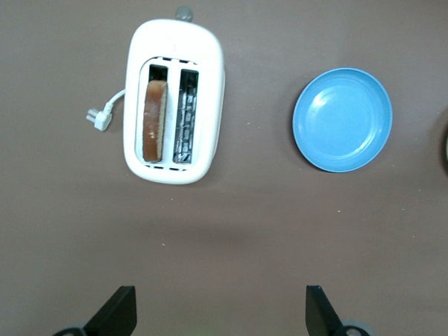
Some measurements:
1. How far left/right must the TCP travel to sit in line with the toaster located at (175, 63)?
The sideways correction needed to align the end effector with the toaster located at (175, 63) is 7.7 cm to the left.
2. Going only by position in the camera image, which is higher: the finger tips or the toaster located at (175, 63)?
The toaster located at (175, 63) is higher in the camera image.
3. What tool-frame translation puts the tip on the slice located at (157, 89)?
Reaching the slice located at (157, 89) means the fingers travel 8.9 cm to the left, 15.8 cm up and 19.6 cm forward.
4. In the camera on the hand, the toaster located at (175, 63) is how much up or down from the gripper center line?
In the tool frame, the up-or-down offset from the tool line to the toaster located at (175, 63) is 20.1 cm up.
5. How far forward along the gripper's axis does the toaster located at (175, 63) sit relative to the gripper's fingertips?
The axial distance from the jaws to the toaster located at (175, 63) is 23.9 cm.
